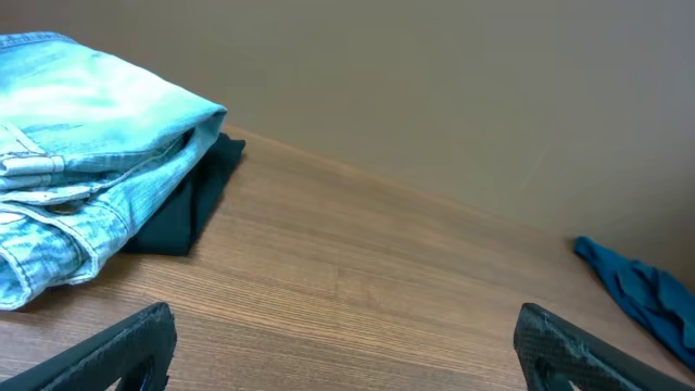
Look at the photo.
Tell me which of pixel (444, 295) and pixel (222, 263) is more distant from the lens.

pixel (444, 295)

Tell me which of pixel (43, 138) and pixel (22, 87) is more distant from the lens.

pixel (22, 87)

Tell me which of pixel (550, 49) and pixel (275, 223) is more distant from the lens.

pixel (550, 49)

Tell me the distance between the camera and pixel (84, 103).

335 mm

Pixel (275, 223) from pixel (22, 87), distance?

270 mm

